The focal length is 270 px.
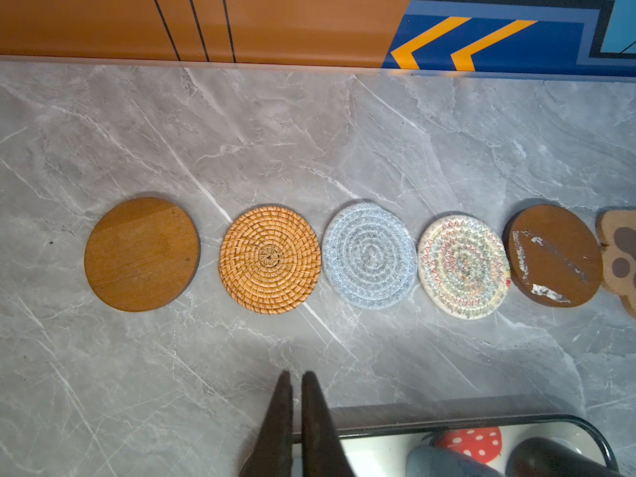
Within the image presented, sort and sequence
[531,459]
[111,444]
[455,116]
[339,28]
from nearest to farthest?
[111,444], [531,459], [339,28], [455,116]

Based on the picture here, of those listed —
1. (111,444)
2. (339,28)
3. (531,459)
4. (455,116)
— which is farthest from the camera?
(455,116)

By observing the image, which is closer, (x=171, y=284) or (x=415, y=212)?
(x=171, y=284)

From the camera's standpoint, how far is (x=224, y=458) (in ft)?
0.825

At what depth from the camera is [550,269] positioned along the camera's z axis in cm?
32.3

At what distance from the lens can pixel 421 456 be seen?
256mm

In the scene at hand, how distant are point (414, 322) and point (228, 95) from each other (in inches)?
12.81

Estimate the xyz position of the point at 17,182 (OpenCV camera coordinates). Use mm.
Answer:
(-324, -56, 271)

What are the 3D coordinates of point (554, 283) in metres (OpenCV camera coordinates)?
(0.254, 0.045, 0.320)

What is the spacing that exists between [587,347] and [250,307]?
0.365m

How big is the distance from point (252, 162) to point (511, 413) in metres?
0.367

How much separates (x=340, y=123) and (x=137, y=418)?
0.360 metres

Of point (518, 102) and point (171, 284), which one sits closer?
point (171, 284)

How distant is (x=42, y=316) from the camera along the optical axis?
0.251 meters

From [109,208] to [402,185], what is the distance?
1.080ft

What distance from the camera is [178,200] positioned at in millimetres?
291

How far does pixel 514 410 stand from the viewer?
299 mm

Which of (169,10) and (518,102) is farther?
(518,102)

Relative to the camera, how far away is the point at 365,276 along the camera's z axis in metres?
0.296

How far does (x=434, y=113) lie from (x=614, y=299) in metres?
0.284

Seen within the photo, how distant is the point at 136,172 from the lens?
11.46 inches

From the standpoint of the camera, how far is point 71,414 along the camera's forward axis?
240mm

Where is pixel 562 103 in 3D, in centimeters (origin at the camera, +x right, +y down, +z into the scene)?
(32.5, -16.9, 39.0)
